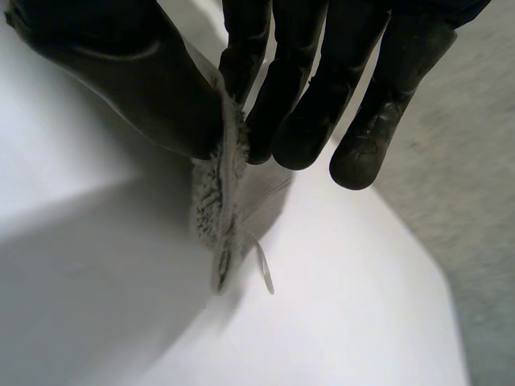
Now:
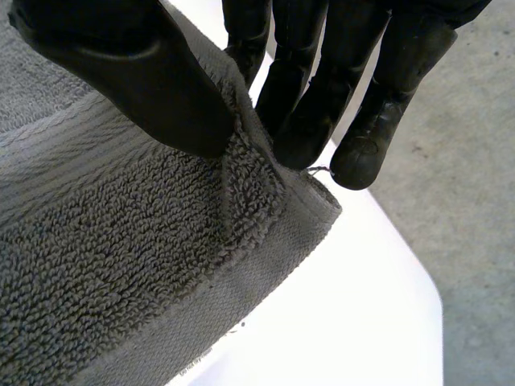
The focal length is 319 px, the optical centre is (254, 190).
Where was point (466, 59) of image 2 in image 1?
[452, 61]
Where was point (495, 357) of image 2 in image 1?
[498, 329]
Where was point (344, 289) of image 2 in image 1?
[373, 276]
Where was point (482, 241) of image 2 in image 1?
[479, 224]
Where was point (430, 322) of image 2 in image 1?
[442, 301]
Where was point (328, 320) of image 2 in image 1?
[367, 303]
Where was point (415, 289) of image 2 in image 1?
[425, 273]
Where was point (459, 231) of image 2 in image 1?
[458, 217]
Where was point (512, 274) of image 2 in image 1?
[508, 252]
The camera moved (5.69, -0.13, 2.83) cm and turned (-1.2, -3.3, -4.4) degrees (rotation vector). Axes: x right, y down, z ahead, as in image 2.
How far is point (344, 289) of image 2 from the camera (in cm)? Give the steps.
Same point in image 1: (373, 276)
Lens distortion: small
Corrected for the turn = (373, 276) rotated by (1.2, 3.3, 4.4) degrees = (387, 280)
Disparity in x = 387 - 344 = 43 px
Pixels from centre = 387 - 254 = 133 px
Depth = (focal length × move right - pixels from centre × move ahead) / disparity = (319 × 5.69 - 133 × 2.83) / 43 = (1815.11 - 376.39) / 43 = 1438.72 / 43 = 33.5 cm
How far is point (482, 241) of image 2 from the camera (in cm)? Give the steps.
Same point in image 1: (479, 224)
Lens distortion: small
Corrected for the turn = (479, 224) rotated by (1.2, 3.3, 4.4) degrees = (504, 237)
Disparity in x = 504 - 482 = 22 px
Pixels from centre = 504 - 254 = 250 px
Depth = (focal length × move right - pixels from centre × move ahead) / disparity = (319 × 5.69 - 250 × 2.83) / 22 = (1815.11 - 707.5) / 22 = 1107.61 / 22 = 50.3 cm
